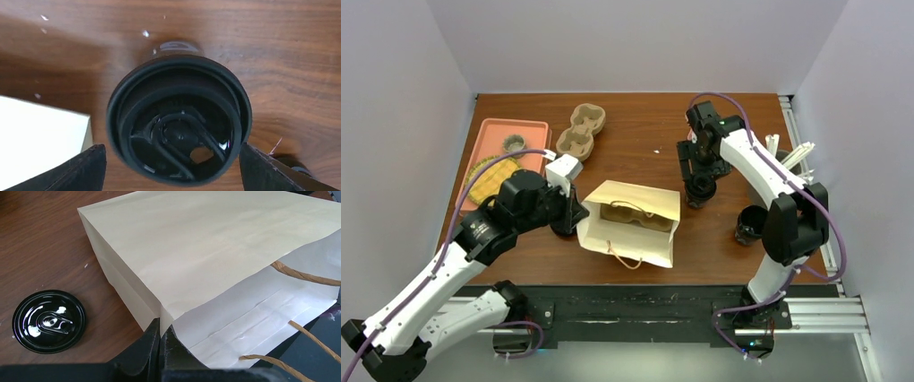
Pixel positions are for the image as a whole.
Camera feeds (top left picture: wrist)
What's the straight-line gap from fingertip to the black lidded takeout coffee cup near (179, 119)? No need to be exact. 0.02 m
